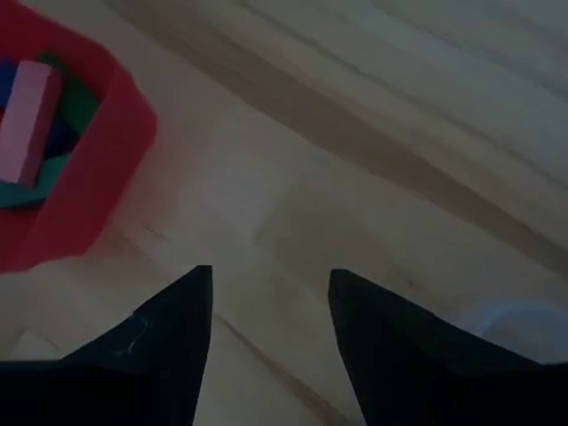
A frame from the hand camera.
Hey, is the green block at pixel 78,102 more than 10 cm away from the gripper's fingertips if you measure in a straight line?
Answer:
Yes.
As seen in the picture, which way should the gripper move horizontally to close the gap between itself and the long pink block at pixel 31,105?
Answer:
Left.
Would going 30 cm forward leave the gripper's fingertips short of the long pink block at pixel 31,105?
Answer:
No.
